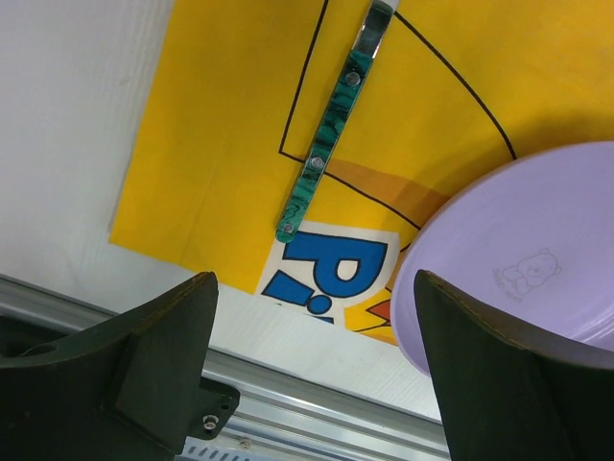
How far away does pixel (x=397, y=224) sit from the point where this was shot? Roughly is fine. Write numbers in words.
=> twenty-three centimetres
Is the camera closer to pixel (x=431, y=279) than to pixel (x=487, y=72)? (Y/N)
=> Y
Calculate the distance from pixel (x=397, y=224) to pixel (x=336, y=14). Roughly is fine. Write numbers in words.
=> twelve centimetres
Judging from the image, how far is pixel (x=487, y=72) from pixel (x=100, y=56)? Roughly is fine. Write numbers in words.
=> nineteen centimetres
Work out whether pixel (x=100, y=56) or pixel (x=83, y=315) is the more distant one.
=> pixel (x=83, y=315)
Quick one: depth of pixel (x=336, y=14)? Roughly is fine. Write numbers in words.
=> seventeen centimetres
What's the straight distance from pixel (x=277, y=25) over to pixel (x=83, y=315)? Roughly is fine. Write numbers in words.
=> twenty-four centimetres
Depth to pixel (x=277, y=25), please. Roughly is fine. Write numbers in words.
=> seventeen centimetres
